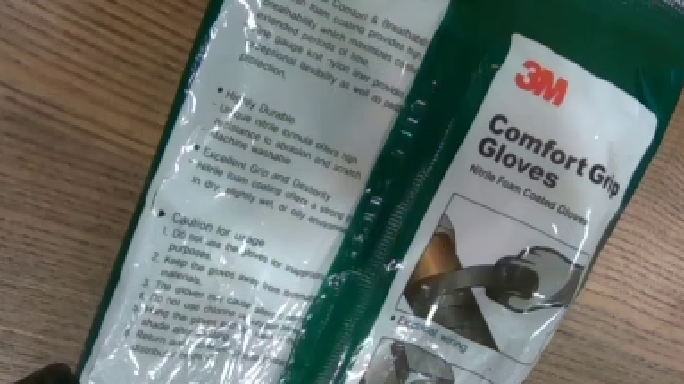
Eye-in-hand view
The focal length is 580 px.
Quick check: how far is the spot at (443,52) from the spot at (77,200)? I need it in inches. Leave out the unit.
4.1
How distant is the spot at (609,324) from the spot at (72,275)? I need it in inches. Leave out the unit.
6.8
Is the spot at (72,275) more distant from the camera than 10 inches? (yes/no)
No.
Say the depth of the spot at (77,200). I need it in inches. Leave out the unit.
6.2
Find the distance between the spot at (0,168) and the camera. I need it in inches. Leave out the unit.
6.0
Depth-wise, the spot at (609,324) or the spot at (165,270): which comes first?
spot at (165,270)
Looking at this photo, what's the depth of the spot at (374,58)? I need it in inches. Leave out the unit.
5.8
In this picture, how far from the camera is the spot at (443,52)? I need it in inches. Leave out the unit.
5.9
